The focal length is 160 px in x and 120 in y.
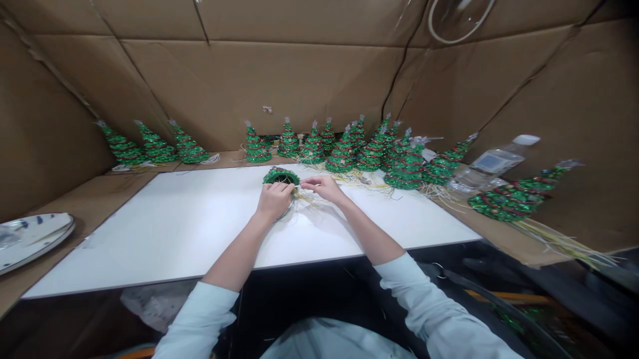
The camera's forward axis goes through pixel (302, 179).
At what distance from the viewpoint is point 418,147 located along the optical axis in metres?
0.42

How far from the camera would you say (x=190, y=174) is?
567 mm

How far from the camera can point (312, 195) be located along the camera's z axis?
1.504ft

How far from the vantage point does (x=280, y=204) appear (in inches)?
13.37

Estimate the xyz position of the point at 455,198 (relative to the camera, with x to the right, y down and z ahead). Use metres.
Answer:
(0.431, 0.072, 0.446)

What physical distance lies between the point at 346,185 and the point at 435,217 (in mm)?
244

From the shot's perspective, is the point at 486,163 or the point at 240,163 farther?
the point at 240,163

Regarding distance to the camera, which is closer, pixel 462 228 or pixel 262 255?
pixel 262 255

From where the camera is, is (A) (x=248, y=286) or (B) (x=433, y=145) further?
(B) (x=433, y=145)

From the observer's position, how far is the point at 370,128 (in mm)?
757

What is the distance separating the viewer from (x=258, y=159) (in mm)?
617

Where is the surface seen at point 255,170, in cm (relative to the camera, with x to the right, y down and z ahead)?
(-18.1, -4.6, 60.5)

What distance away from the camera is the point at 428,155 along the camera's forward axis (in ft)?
2.22

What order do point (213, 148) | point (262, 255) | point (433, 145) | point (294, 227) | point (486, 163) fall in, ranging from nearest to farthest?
point (262, 255), point (294, 227), point (486, 163), point (433, 145), point (213, 148)

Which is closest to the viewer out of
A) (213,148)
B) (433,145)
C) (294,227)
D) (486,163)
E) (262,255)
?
(262,255)

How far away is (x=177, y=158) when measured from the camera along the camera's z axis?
0.64 meters

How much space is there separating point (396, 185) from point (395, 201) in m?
0.09

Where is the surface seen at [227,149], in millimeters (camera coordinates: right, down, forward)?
(-340, -176, 708)

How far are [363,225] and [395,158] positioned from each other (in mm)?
367

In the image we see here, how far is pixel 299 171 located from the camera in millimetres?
584

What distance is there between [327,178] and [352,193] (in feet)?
0.51

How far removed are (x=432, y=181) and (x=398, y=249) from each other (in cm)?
35.8

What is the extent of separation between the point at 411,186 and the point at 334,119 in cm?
47.5
